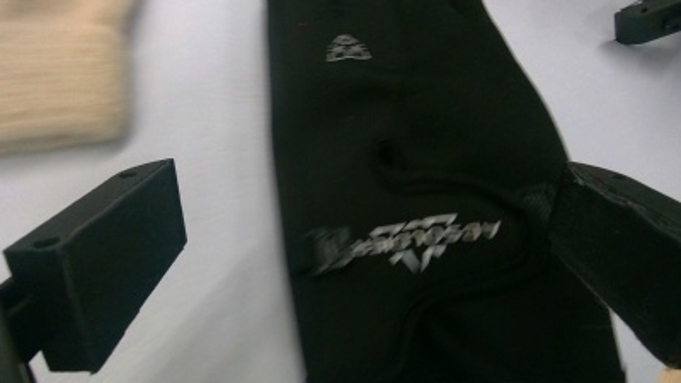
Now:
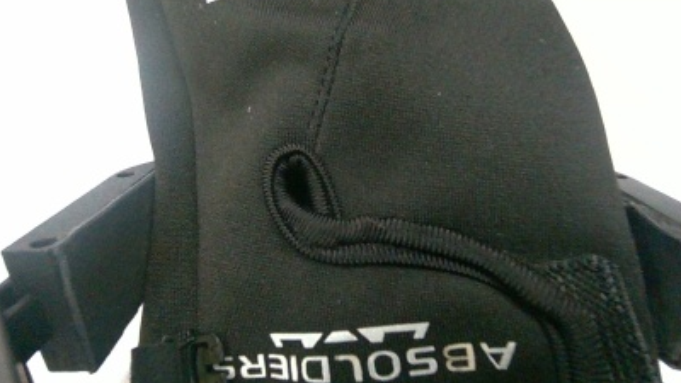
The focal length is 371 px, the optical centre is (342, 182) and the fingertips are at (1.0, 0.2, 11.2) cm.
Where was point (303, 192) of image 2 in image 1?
[389, 160]
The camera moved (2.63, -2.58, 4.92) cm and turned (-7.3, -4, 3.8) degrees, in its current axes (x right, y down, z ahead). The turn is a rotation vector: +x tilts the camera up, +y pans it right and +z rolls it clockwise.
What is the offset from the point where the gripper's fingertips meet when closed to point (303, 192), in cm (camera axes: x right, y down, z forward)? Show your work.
Match in image 1: (389, 160)
Lens distortion: small
Corrected for the turn = (389, 160) rotated by (7.3, 4, -3.8) degrees = (413, 107)
Parallax in x = 413 - 303 = 110 px
Pixels from centre = 413 - 342 = 71 px
Depth = (focal length × move right - pixels from centre × move ahead) / parallax = (371 × 2.63 - 71 × 4.92) / 110 = (975.73 - 349.32) / 110 = 626.41 / 110 = 5.7 cm
Right of the camera = (x - centre x) × depth / focal length = (303 - 342) × 5.7 / 371 = -0.6 cm
Down from the camera = (y - centre y) × depth / focal length = (192 - 182) × 5.7 / 371 = 0.2 cm
Offset = (right, down, depth) - fingertips = (-0.6, 0.2, 5.7) - (1.0, 0.2, 11.2) = (-1.6, 0.0, -5.5) cm
Would closing now pinch that exact spot? no
